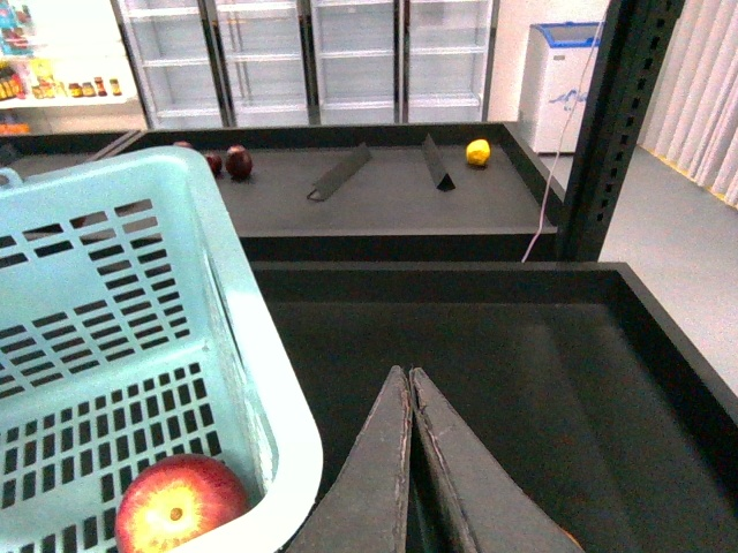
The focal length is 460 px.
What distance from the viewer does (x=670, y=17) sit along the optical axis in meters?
0.575

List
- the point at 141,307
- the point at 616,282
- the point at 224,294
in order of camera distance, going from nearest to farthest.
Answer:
the point at 224,294 → the point at 141,307 → the point at 616,282

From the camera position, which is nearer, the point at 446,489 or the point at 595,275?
the point at 446,489

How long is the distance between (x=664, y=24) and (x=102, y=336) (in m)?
0.738

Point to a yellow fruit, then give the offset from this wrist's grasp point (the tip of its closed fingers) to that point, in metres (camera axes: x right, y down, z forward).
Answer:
(477, 151), offset (0.299, -0.393, 1.198)

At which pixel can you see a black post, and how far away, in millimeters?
[605, 128], 667 millimeters

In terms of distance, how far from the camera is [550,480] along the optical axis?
20.09 inches

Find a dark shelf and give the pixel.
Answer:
(381, 184)

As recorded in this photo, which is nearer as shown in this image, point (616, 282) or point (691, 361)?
point (691, 361)

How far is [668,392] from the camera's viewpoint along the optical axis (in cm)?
60.7

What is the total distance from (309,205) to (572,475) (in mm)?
822

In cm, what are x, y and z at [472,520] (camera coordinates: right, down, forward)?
(1.4, 3.1, 6.0)

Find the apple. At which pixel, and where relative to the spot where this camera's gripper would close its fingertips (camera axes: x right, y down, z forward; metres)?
[175, 502], offset (-0.123, 0.109, 0.171)

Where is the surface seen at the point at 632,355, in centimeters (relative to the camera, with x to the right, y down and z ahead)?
(39.2, 10.9, 67.9)

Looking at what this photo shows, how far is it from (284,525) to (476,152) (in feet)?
4.191

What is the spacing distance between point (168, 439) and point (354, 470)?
13.88 inches

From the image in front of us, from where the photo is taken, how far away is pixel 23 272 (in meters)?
0.325

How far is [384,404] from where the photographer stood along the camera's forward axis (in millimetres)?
84

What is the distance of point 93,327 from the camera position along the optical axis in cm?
36.8

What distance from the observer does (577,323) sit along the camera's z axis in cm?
74.2

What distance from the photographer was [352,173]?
1.296 meters
